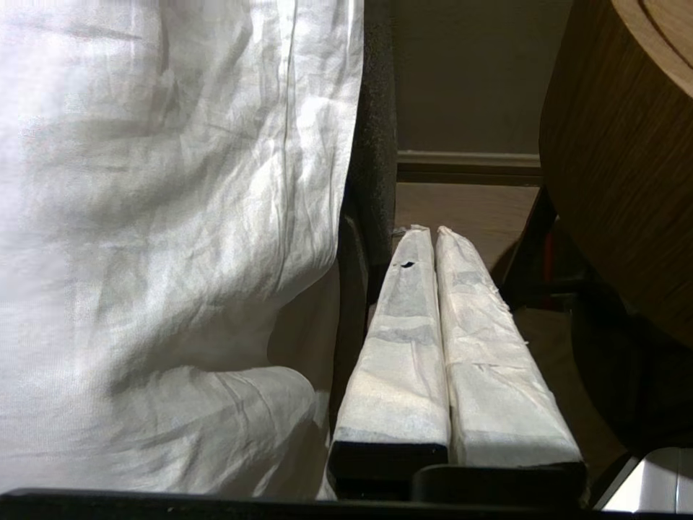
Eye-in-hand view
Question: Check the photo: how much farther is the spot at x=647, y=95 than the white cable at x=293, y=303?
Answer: I don't see the white cable anywhere in the frame.

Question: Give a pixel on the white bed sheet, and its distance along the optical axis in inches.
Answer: x=127, y=238, 6.5 inches

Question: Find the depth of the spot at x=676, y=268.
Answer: 10.1 inches.

